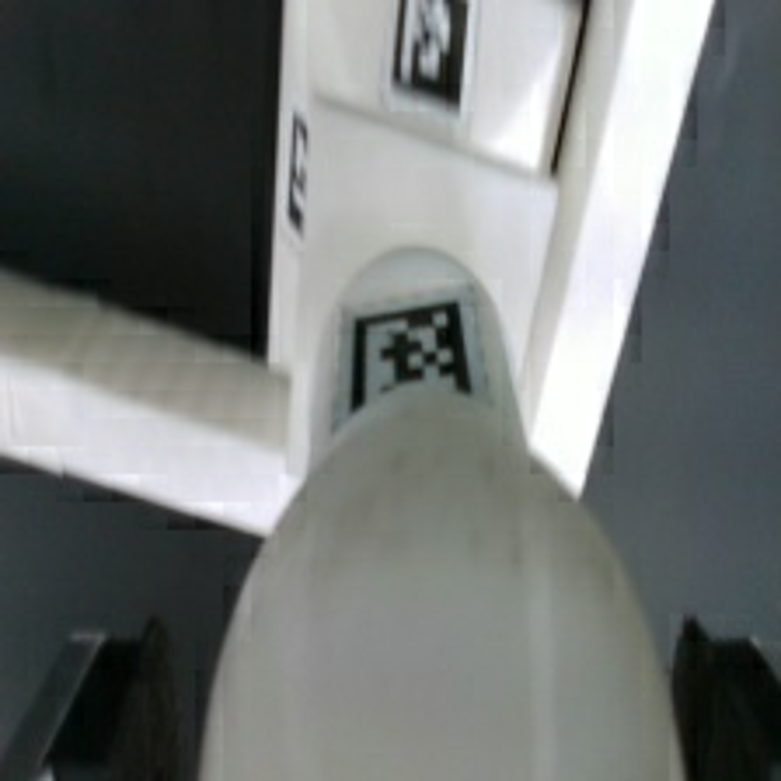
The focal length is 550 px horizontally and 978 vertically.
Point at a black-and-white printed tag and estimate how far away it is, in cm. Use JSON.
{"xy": [434, 36], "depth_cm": 16.3}
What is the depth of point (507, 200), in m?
0.13
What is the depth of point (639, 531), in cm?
23.0
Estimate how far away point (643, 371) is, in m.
0.21
